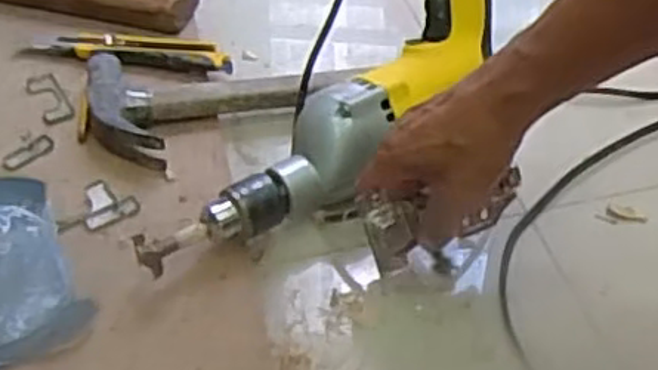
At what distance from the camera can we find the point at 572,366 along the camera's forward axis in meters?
0.608

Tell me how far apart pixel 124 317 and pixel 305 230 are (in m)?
0.147

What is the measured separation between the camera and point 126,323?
24.58 inches

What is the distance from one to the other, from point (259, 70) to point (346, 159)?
7.89 inches

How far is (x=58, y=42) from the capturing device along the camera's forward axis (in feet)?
2.774

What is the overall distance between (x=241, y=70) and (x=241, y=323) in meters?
0.290

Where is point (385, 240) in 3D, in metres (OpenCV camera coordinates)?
(0.037, 0.036, 0.609)

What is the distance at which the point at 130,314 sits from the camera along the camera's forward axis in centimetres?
62.9

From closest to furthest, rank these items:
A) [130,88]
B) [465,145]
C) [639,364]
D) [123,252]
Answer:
1. [465,145]
2. [639,364]
3. [123,252]
4. [130,88]

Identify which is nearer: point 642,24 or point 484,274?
point 642,24

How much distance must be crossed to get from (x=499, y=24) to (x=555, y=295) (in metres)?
0.519

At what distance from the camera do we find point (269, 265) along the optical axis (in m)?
0.672

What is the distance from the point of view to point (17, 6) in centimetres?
89.3

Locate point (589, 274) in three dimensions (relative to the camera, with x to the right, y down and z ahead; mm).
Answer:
(187, 64, 662)

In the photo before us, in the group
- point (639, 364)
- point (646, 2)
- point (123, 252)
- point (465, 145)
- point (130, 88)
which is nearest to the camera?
point (646, 2)

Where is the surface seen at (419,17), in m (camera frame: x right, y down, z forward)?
(0.092, -0.171, 0.943)

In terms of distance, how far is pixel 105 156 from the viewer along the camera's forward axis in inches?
29.40

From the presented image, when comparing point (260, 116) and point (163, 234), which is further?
point (260, 116)

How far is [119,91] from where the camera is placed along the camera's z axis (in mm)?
758

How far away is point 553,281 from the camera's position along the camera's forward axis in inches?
25.85

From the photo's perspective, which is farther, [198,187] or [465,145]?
[198,187]

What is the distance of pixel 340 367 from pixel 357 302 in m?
0.055

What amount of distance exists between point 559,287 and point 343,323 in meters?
0.156
